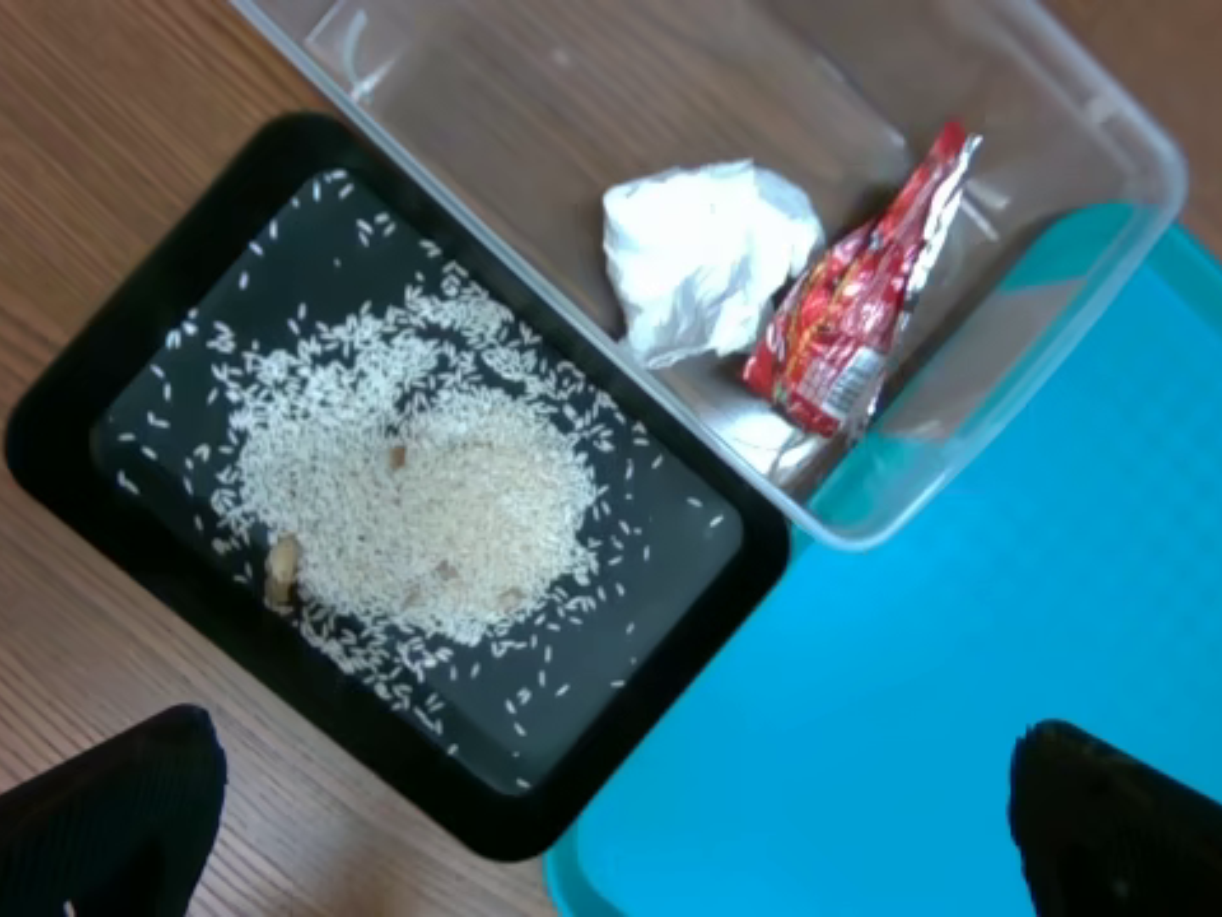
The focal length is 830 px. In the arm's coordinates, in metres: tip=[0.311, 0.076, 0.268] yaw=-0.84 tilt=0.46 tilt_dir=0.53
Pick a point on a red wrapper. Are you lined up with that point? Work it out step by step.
Red wrapper: at (818, 365)
Where the gripper would land: (558, 532)
Offset right in the picture ~ 0.107 m
Offset up in the picture ~ 0.073 m
Picture right, in the arm's axes = (cos(yaw), sin(yaw)) = (cos(-0.84), sin(-0.84)) = (0.667, -0.745)
Picture up, in the arm's axes = (-sin(yaw), cos(yaw)) = (0.745, 0.667)
Move = offset right * picture right + offset up * picture up = 0.107 * (0.667, -0.745) + 0.073 * (0.745, 0.667) = (0.126, -0.031) m
Target = tip + move = (0.311, 0.076) + (0.126, -0.031) = (0.437, 0.045) m
Length of the move = sqrt(0.126**2 + (-0.031)**2) = 0.130 m
Lined up (within 0.02 m)? 0.130 >= 0.02, so no
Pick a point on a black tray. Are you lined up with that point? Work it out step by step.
Black tray: at (95, 385)
Where the gripper would land: (558, 532)
Offset right in the picture ~ -0.191 m
Offset up in the picture ~ 0.061 m
Picture right, in the arm's axes = (cos(yaw), sin(yaw)) = (cos(-0.84), sin(-0.84)) = (0.667, -0.745)
Picture up, in the arm's axes = (-sin(yaw), cos(yaw)) = (0.745, 0.667)
Move = offset right * picture right + offset up * picture up = -0.191 * (0.667, -0.745) + 0.061 * (0.745, 0.667) = (-0.082, 0.183) m
Target = tip + move = (0.311, 0.076) + (-0.082, 0.183) = (0.229, 0.259) m
Length of the move = sqrt((-0.082)**2 + 0.183**2) = 0.201 m
Lined up (within 0.02 m)? 0.201 >= 0.02, so no
